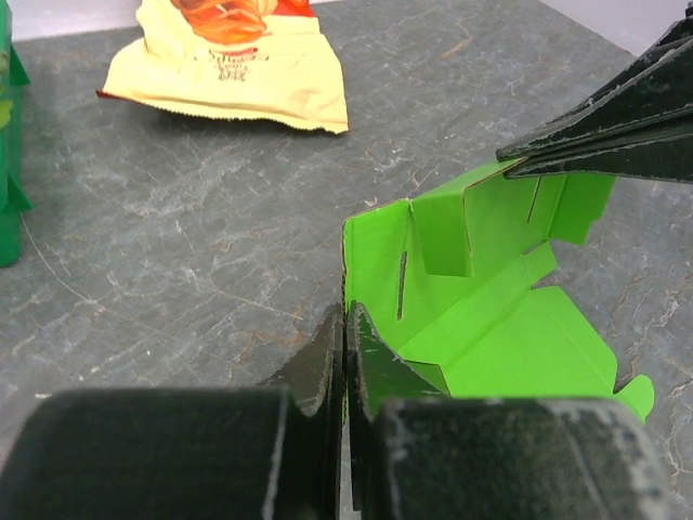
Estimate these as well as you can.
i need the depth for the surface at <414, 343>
roughly 20.2 cm
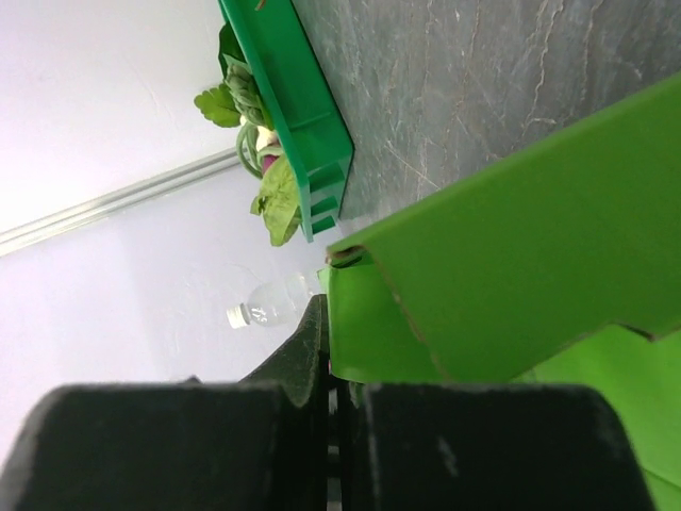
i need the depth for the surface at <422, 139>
roughly 22.4 cm
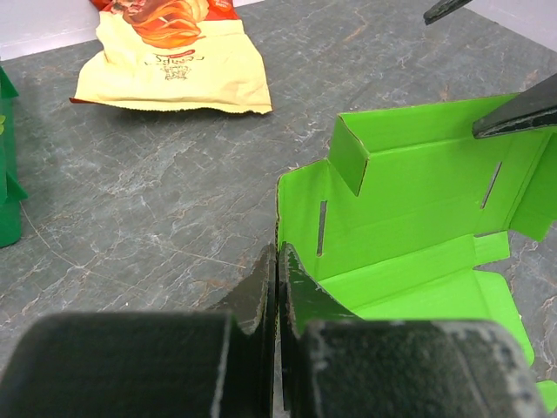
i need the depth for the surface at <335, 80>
roughly 43.5 cm
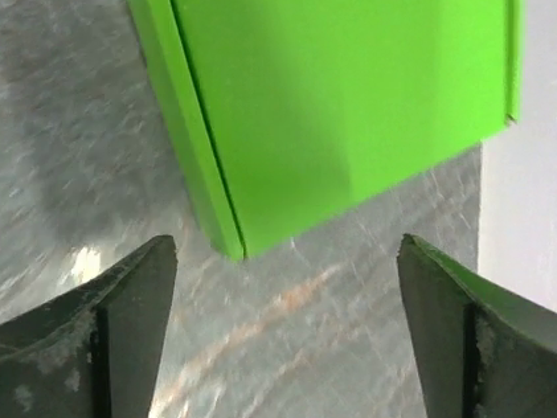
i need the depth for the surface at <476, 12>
roughly 17.1 cm
